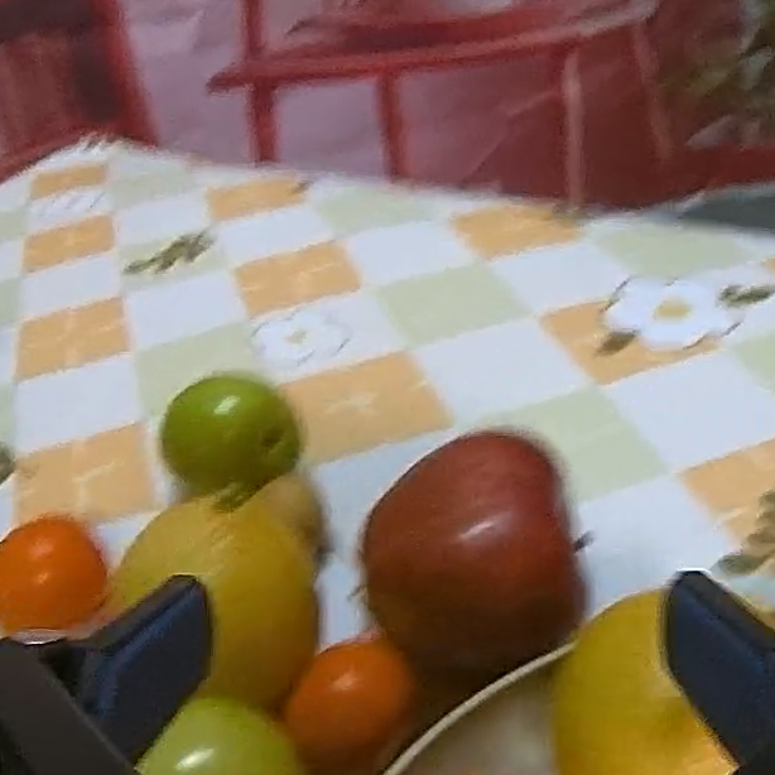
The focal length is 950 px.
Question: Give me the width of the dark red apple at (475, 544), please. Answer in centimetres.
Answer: Roughly 5.5 centimetres

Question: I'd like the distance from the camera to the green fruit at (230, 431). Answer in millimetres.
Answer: Roughly 289 millimetres

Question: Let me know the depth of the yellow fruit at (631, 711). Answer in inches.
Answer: Roughly 6.9 inches

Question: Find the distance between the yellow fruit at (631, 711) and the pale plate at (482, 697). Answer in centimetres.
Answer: Roughly 4.4 centimetres

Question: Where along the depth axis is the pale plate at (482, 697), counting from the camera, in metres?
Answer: Roughly 0.208 metres

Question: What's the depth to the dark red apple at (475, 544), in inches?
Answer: Roughly 8.5 inches

